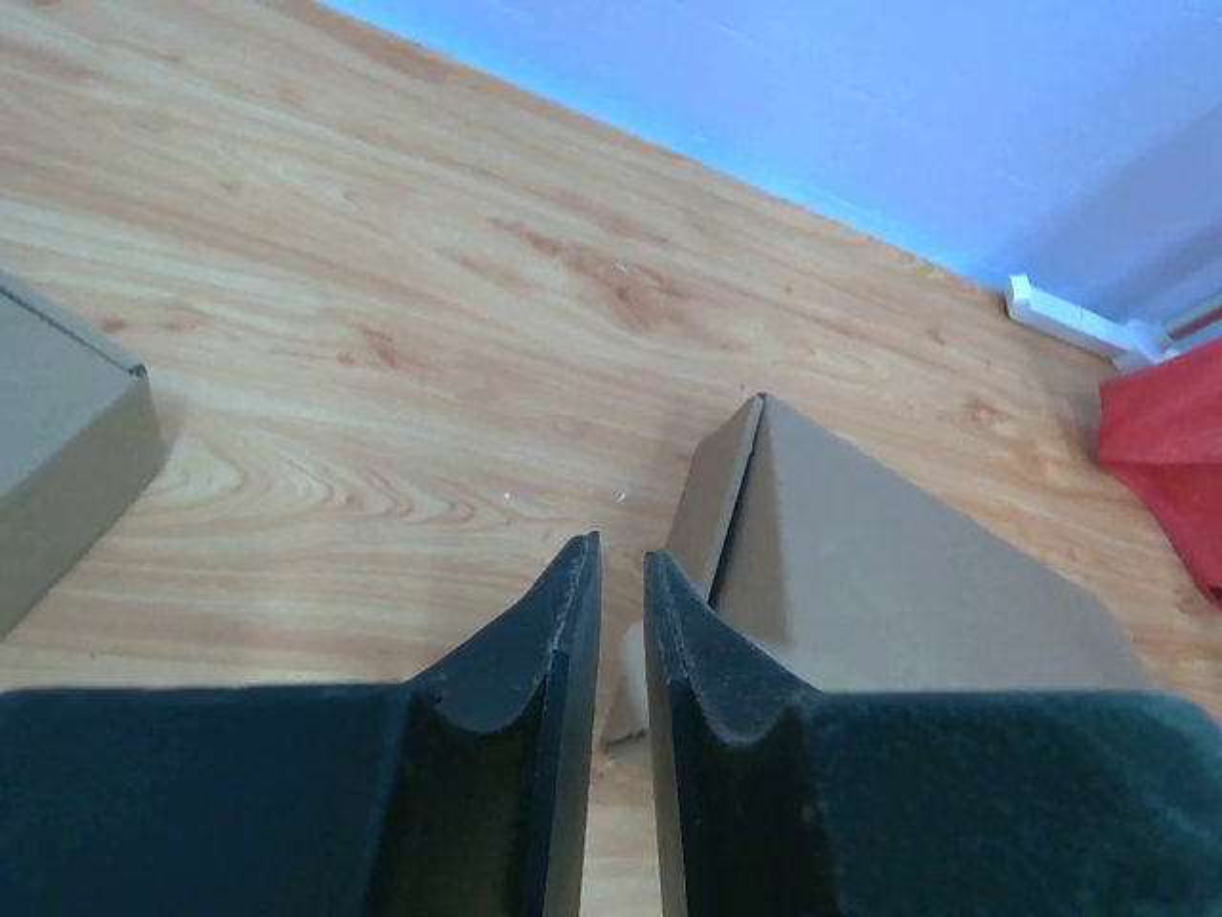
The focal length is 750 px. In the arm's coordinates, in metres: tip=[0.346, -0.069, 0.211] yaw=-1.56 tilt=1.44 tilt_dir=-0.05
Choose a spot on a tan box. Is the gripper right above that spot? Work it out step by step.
Tan box: at (83, 449)
Spot straight below the gripper: (411, 738)
Error right in the image ~ -0.133 m
Error up in the image ~ 0.067 m
Image right, in the arm's axes = (cos(yaw), sin(yaw)) = (cos(-1.56), sin(-1.56)) = (0.011, -1.000)
Image up, in the arm's axes = (-sin(yaw), cos(yaw)) = (1.000, 0.011)
Move = error right * image right + error up * image up = -0.133 * (0.011, -1.000) + 0.067 * (1.000, 0.011) = (0.066, 0.134) m
Target = tip + move = (0.346, -0.069) + (0.066, 0.134) = (0.412, 0.065) m
Distance to move = sqrt(0.066**2 + 0.134**2) = 0.149 m
Lined up (within 0.02 m)? 0.149 >= 0.02, so no
